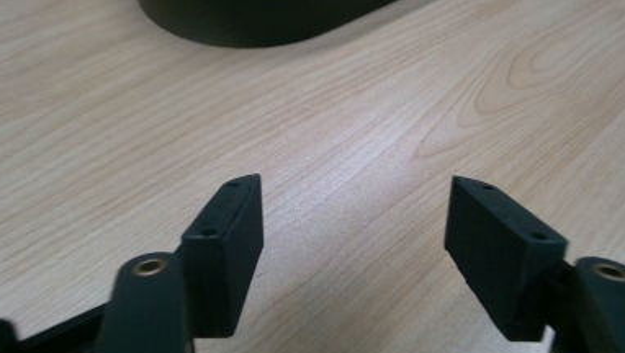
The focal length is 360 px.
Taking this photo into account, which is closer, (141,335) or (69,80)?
(141,335)

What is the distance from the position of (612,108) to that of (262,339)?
202 mm

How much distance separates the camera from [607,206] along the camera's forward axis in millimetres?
145

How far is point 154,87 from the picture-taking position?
17.9 cm

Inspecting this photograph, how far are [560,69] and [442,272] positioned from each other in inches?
5.79

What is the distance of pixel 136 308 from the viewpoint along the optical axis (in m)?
0.056

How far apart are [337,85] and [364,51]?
0.033 metres

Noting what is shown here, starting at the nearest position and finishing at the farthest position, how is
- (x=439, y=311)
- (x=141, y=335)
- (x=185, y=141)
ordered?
(x=141, y=335)
(x=439, y=311)
(x=185, y=141)

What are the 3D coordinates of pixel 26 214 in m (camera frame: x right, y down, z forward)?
(-0.110, 0.015, 0.138)

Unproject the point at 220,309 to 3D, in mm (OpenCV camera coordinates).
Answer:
(-19, 27, 73)

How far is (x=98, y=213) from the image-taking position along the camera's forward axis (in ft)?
0.457

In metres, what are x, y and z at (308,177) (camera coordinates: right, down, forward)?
(-0.002, 0.000, 0.151)

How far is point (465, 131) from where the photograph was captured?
167mm

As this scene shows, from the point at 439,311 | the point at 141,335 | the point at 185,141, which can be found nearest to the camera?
the point at 141,335

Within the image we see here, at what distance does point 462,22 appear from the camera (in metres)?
0.218

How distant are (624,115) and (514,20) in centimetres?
8.6

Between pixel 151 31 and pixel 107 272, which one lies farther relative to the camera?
pixel 151 31

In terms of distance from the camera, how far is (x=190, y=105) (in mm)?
173

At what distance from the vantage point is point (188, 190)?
0.146 meters

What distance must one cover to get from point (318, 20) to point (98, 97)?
0.390 feet

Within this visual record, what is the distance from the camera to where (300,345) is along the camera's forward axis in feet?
0.373

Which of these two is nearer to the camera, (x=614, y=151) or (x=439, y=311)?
(x=439, y=311)
